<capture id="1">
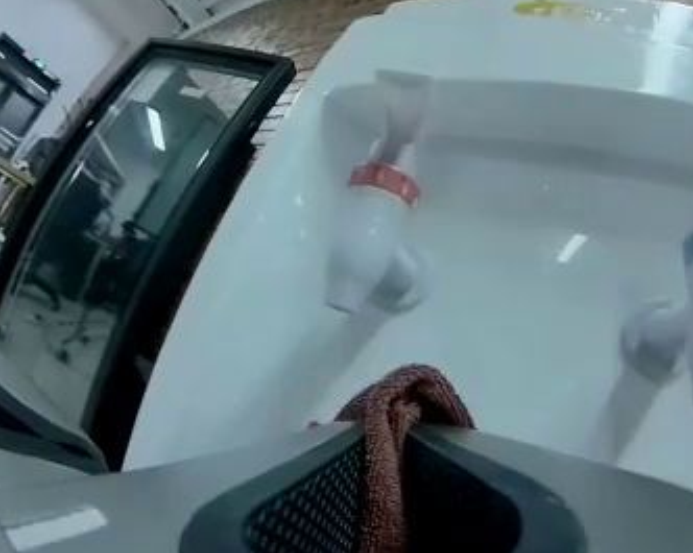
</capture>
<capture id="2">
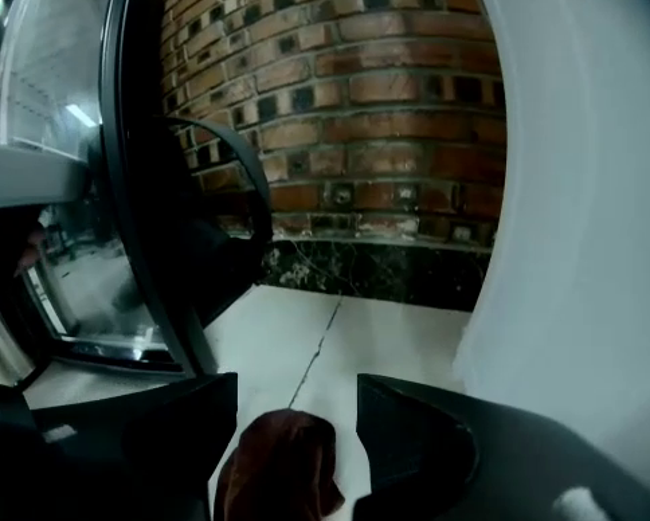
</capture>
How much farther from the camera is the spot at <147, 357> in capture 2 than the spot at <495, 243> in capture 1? 6.1 centimetres
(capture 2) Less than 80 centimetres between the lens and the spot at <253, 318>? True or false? true
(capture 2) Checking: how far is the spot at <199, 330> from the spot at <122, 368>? 14.6 centimetres
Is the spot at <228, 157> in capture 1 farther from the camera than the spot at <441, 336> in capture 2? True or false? true
